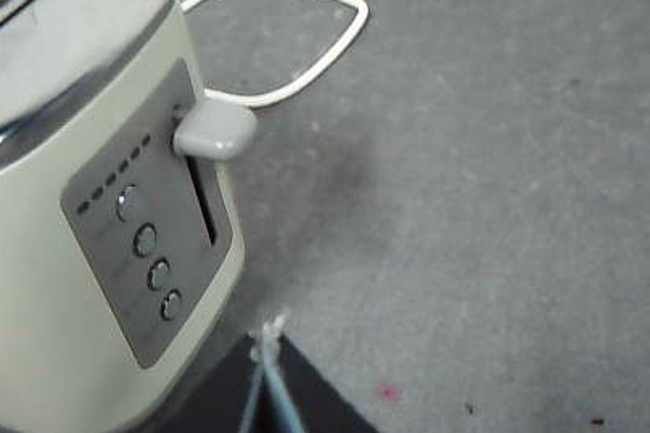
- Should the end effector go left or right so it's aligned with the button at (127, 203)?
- Left
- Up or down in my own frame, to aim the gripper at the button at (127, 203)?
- Down
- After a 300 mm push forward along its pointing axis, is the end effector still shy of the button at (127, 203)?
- No
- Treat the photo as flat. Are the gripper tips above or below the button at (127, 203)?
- Below
